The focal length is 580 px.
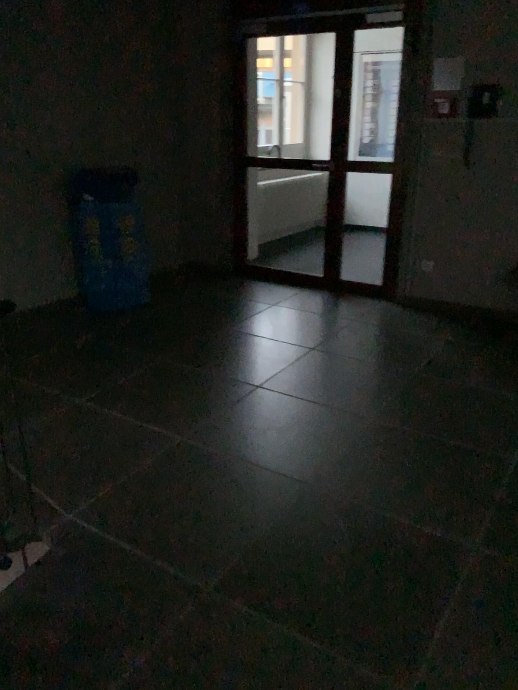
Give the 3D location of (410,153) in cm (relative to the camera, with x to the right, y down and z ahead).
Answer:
(117, -141, 443)

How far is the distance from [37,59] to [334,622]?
4015mm

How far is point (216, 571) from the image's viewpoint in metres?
1.97

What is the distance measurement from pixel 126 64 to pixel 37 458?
347 cm

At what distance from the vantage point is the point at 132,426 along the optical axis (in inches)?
113

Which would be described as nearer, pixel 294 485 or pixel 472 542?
pixel 472 542

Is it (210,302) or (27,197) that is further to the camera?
(210,302)

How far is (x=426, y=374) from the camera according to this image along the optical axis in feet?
11.2

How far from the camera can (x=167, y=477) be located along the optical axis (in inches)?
97.5

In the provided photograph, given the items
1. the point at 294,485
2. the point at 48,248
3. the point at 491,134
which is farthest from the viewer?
the point at 48,248

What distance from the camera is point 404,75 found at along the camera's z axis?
4.28 m

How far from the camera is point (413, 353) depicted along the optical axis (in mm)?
3740

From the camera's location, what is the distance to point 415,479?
8.01 feet

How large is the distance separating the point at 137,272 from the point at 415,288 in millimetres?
2234

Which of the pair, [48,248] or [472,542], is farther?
[48,248]

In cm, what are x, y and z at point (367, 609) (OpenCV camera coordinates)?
(34, 85, 180)

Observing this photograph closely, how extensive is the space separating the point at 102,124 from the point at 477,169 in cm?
288

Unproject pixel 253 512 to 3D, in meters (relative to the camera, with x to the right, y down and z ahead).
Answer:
(-0.02, 0.68, 2.26)

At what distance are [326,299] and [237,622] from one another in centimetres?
333

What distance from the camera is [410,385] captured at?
3.30 m

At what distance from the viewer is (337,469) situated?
99.2 inches

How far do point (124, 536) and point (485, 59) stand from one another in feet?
12.3

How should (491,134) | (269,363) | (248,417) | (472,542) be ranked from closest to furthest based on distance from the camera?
(472,542), (248,417), (269,363), (491,134)
